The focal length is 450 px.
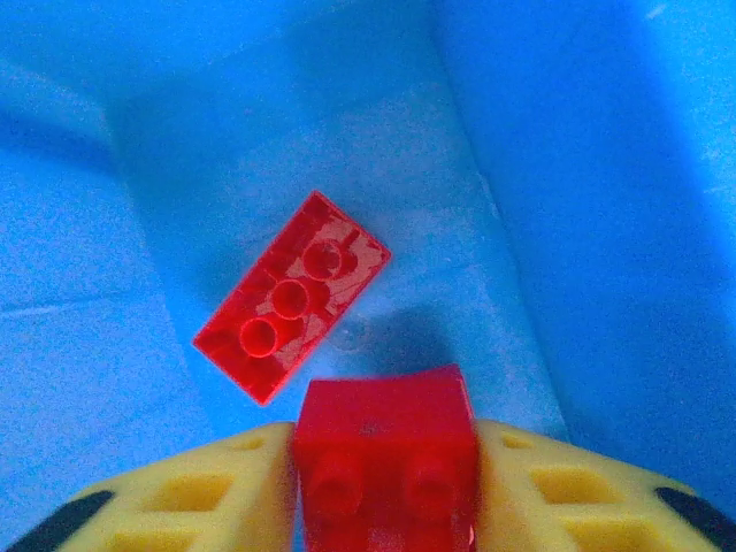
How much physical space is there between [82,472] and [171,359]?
2.05 inches

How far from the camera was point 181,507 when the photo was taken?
70 millimetres

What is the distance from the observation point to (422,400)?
9.0cm

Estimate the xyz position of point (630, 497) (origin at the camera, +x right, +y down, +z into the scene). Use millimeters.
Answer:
(35, 30, 60)

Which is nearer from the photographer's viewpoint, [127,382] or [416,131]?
[127,382]

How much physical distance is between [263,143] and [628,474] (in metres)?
0.146

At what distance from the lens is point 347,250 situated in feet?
0.454

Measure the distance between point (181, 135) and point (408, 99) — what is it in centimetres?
8.4

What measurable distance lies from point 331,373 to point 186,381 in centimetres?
5.3

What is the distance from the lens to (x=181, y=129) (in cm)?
16.5

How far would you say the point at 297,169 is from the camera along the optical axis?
162 millimetres

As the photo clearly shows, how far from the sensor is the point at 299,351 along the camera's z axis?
143 mm

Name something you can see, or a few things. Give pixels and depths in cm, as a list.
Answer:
- upturned red brick [293, 298]: 13.8 cm

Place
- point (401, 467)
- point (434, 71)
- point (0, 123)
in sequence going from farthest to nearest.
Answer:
1. point (434, 71)
2. point (0, 123)
3. point (401, 467)

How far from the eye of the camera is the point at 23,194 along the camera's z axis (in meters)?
0.121

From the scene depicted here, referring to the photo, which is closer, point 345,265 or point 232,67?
point 345,265

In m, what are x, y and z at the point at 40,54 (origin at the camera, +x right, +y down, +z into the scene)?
(-0.095, -0.064, 0.128)

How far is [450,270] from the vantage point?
156 millimetres
